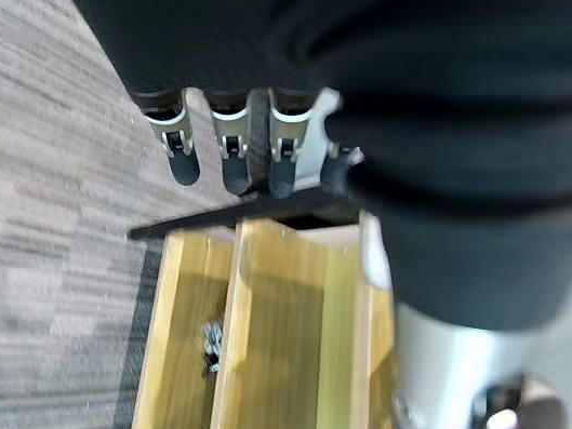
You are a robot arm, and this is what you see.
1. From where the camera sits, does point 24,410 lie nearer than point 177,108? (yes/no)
no
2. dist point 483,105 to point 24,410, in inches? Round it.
27
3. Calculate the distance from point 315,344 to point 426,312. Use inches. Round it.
20
